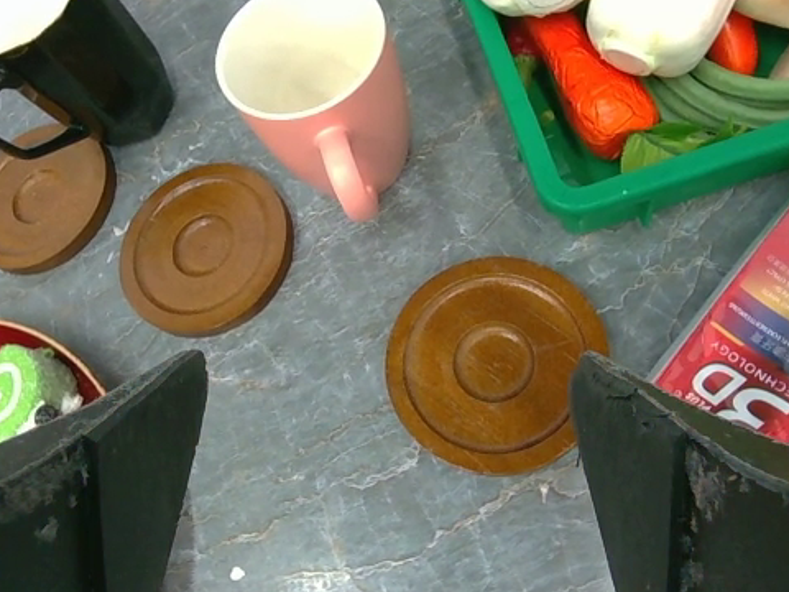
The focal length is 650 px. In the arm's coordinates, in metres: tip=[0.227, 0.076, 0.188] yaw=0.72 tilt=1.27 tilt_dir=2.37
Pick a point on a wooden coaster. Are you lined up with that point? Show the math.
Wooden coaster: pixel (489, 341)
Going straight down, the gripper lands at: (478, 459)
Gap right in the picture ~ 0.009 m
Gap up in the picture ~ 0.059 m
Picture right, in the arm's axes = (cos(yaw), sin(yaw)) = (cos(0.72), sin(0.72)) = (0.752, 0.659)
Picture up, in the arm's axes = (-sin(yaw), cos(yaw)) = (-0.659, 0.752)
Move = gap right * picture right + gap up * picture up = 0.009 * (0.752, 0.659) + 0.059 * (-0.659, 0.752) = (-0.032, 0.050) m
Target = tip + move = (0.227, 0.076) + (-0.032, 0.050) = (0.195, 0.126) m
Length of the move = sqrt((-0.032)**2 + 0.050**2) = 0.059 m
Lined up (within 0.02 m)? 0.059 >= 0.02, so no
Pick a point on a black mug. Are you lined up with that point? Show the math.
Black mug: pixel (32, 12)
Going straight down, the gripper lands at: (478, 459)
Gap right in the picture ~ -0.207 m
Gap up in the picture ~ 0.223 m
Picture right, in the arm's axes = (cos(yaw), sin(yaw)) = (cos(0.72), sin(0.72)) = (0.752, 0.659)
Picture up, in the arm's axes = (-sin(yaw), cos(yaw)) = (-0.659, 0.752)
Move = gap right * picture right + gap up * picture up = -0.207 * (0.752, 0.659) + 0.223 * (-0.659, 0.752) = (-0.303, 0.031) m
Target = tip + move = (0.227, 0.076) + (-0.303, 0.031) = (-0.076, 0.107) m
Length of the move = sqrt((-0.303)**2 + 0.031**2) = 0.305 m
Lined up (within 0.02 m)? 0.305 >= 0.02, so no
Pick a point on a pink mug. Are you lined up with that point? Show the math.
Pink mug: pixel (309, 73)
Going straight down, the gripper lands at: (478, 459)
Gap right in the picture ~ -0.069 m
Gap up in the picture ~ 0.194 m
Picture right, in the arm's axes = (cos(yaw), sin(yaw)) = (cos(0.72), sin(0.72)) = (0.752, 0.659)
Picture up, in the arm's axes = (-sin(yaw), cos(yaw)) = (-0.659, 0.752)
Move = gap right * picture right + gap up * picture up = -0.069 * (0.752, 0.659) + 0.194 * (-0.659, 0.752) = (-0.180, 0.100) m
Target = tip + move = (0.227, 0.076) + (-0.180, 0.100) = (0.047, 0.176) m
Length of the move = sqrt((-0.180)**2 + 0.100**2) = 0.206 m
Lined up (within 0.02 m)? 0.206 >= 0.02, so no
